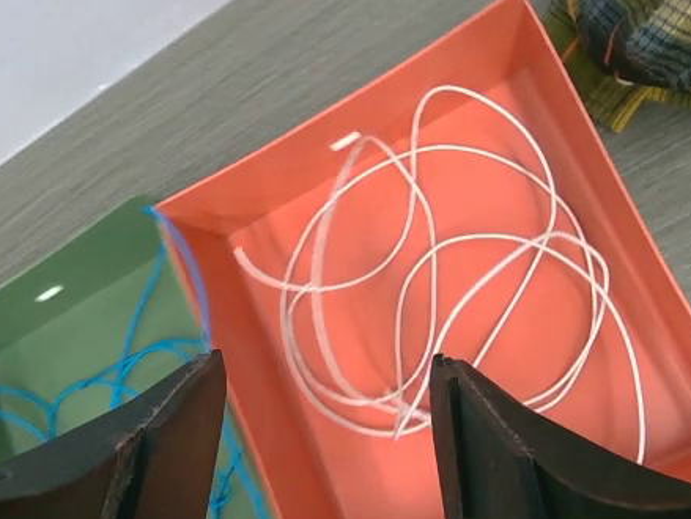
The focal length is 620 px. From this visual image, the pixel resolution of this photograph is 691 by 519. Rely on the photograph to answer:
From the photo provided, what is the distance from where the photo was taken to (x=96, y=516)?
71 millimetres

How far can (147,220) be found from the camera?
31.1cm

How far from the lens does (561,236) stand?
283 mm

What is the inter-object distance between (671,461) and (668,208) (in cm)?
11.1

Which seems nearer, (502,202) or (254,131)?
(502,202)

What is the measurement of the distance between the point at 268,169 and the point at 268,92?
81 millimetres

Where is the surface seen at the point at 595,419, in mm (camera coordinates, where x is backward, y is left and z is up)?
(-272, -112, -72)

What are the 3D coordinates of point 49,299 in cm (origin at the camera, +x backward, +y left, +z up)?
(-34.6, 16.8, -2.3)

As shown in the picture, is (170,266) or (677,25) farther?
(170,266)

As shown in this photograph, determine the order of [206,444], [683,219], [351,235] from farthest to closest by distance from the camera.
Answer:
[351,235] → [683,219] → [206,444]

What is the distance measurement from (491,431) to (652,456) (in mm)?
207

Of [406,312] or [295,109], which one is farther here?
[295,109]

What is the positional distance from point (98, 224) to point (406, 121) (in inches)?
6.14

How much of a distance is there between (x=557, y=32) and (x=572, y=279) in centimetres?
11.4

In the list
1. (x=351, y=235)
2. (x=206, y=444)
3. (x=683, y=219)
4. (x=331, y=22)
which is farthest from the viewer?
(x=331, y=22)

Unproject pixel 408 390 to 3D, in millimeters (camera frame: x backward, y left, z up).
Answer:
(-299, -31, -65)

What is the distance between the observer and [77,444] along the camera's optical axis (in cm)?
8.7

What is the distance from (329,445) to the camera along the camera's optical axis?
306 mm

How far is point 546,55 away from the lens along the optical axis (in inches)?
9.86

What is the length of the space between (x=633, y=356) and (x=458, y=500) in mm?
177

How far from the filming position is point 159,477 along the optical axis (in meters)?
0.10

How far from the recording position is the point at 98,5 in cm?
32.7

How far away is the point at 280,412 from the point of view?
0.30 metres
